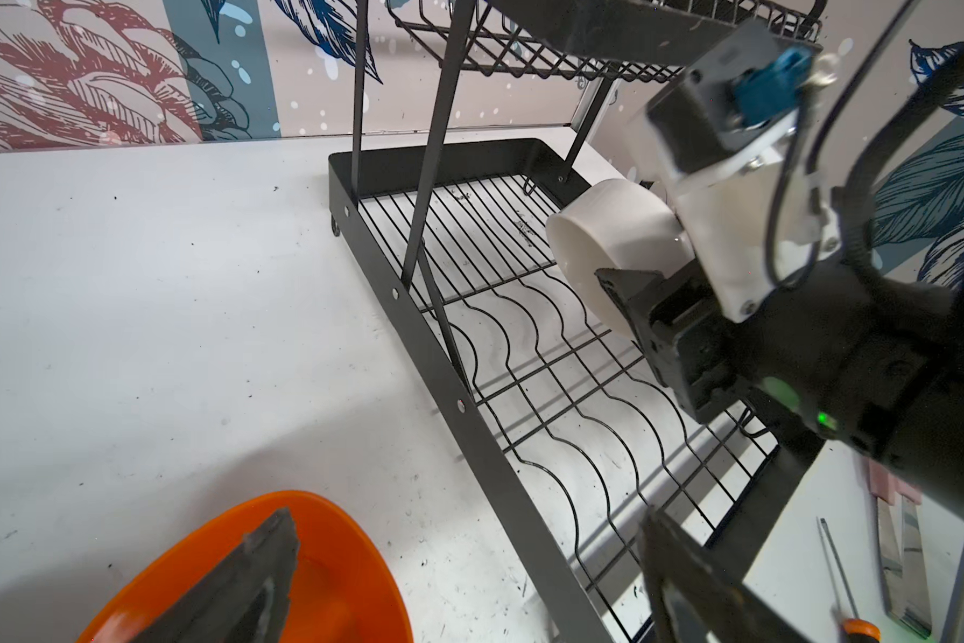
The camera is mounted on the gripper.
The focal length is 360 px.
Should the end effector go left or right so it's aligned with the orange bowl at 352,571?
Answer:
Confirmed: left.
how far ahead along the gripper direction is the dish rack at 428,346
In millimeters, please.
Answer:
About 173 mm.
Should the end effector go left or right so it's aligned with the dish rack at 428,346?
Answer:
Left, as far as I can tell.
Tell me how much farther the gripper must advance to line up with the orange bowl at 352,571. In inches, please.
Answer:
2.1 in.
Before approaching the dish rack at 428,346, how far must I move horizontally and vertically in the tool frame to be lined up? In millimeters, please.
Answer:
Move the gripper 25 mm to the left and 54 mm down.
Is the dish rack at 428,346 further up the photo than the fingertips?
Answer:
Yes.
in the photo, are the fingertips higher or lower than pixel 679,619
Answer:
The fingertips are higher in the photo.
